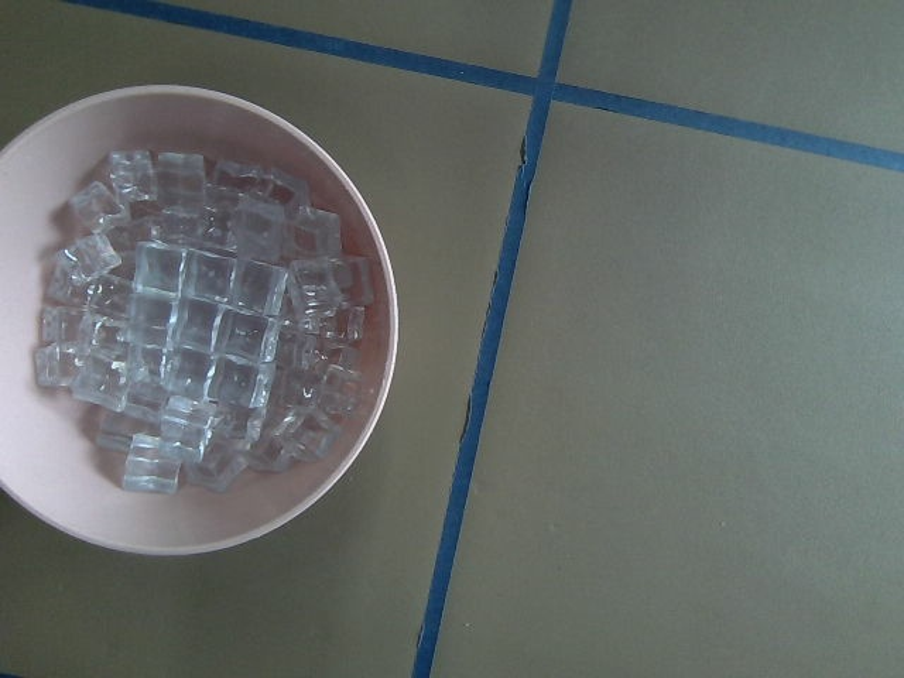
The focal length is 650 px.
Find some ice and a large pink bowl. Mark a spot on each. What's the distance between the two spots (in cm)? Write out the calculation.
Ice: pixel (151, 472), depth ≈ 32.7 cm
Large pink bowl: pixel (64, 479), depth ≈ 30.9 cm
Offset across the image ≈ 3.4 cm
Depth offset = 32.7 - 30.9 = 1.8 cm
Distance = √(offset across the image² + depth offset²) = √(3.4² + 1.8²) = 3.8 cm
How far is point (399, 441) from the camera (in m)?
0.376
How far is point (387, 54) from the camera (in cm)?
36.9
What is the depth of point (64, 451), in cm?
32.1
